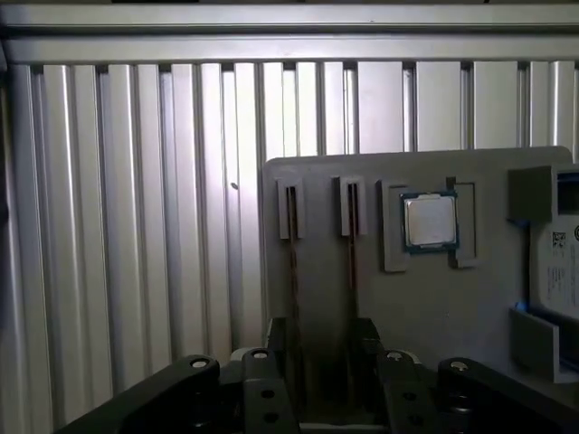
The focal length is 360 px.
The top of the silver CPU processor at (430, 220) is eighteen millimetres above the table.
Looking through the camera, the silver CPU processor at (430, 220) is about two hundred twenty-one millimetres away.
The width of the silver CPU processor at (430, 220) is thirty-four millimetres.
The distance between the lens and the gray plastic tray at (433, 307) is two hundred thirty-five millimetres.
